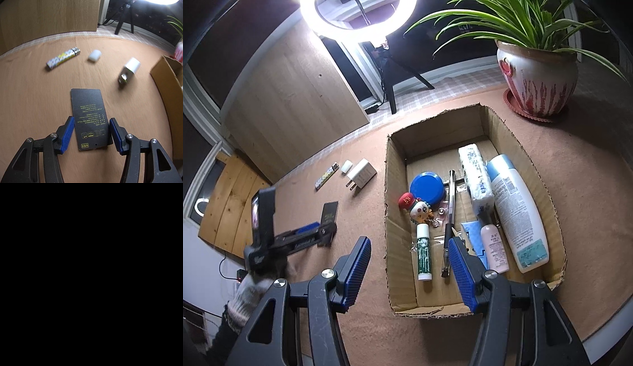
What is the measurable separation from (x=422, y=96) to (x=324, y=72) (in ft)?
0.955

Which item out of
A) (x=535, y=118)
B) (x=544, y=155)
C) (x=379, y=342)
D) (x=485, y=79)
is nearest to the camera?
(x=379, y=342)

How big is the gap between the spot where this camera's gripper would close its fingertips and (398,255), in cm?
6.7

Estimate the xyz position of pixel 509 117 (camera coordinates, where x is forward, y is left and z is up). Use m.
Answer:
(0.274, -0.197, 0.152)

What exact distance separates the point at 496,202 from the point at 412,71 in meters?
0.428

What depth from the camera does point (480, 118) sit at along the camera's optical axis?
248 mm

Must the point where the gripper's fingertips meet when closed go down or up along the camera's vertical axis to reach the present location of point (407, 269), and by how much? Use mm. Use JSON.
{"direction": "down", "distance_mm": 51}

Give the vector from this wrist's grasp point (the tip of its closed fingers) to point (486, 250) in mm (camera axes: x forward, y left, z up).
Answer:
(36, -81, -22)

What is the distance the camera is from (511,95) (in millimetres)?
298

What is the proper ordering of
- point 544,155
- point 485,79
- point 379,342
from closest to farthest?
1. point 379,342
2. point 544,155
3. point 485,79

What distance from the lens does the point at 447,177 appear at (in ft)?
0.848

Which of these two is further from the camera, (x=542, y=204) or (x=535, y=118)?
(x=535, y=118)

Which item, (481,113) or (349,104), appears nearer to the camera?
(481,113)

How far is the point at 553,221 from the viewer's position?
0.398 feet

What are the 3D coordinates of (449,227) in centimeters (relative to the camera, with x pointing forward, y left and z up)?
(20.6, -4.9, -3.9)

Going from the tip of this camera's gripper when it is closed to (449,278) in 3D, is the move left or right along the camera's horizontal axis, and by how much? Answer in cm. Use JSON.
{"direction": "right", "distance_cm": 4.7}

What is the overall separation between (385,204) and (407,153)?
0.440 ft

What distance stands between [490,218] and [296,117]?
1.913ft

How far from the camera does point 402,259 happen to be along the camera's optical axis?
193 mm

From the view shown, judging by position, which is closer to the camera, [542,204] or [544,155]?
[542,204]

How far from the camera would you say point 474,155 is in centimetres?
18.9

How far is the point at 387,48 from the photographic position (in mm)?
325

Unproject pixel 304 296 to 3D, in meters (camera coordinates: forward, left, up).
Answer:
(0.062, 0.050, -0.048)

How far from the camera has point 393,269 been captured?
0.168m

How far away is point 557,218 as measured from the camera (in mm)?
115

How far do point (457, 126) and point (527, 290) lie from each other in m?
0.257

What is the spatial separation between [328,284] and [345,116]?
19.50 inches
